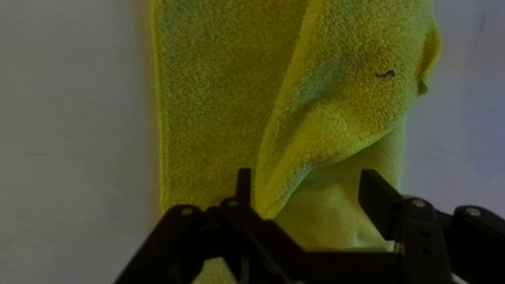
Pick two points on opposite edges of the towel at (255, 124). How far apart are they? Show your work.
True size ≈ 16.6 cm
Edges: (158, 124), (404, 124)
Size in pixels = 404 - 158 = 246 px
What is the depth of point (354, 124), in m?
0.171
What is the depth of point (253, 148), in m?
0.204
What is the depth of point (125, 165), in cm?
20.3
